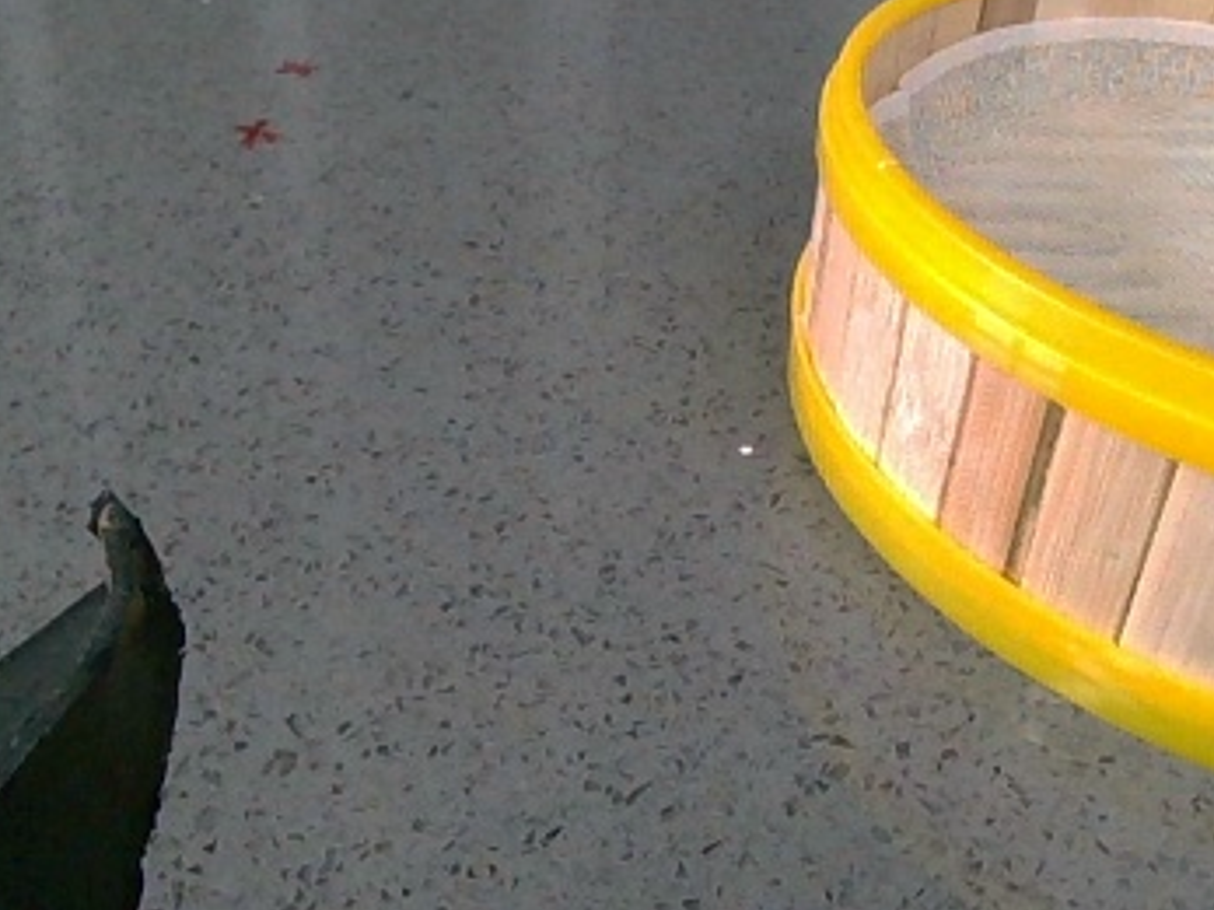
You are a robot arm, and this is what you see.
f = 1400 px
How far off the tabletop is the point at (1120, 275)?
Its height is 2.8 cm.
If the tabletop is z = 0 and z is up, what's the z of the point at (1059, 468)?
It's 4.1 cm up.
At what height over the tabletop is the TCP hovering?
The drop is 10.1 cm.
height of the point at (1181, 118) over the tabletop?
Its height is 3.1 cm.
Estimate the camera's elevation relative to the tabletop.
It's 17.3 cm up.
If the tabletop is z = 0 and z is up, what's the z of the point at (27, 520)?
Its height is 0.0 cm.
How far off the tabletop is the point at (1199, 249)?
Its height is 2.8 cm.
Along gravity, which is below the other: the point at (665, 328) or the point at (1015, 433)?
The point at (665, 328) is lower.
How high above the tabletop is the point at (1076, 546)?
It's 2.9 cm up.
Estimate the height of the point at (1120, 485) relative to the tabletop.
It's 4.4 cm up.
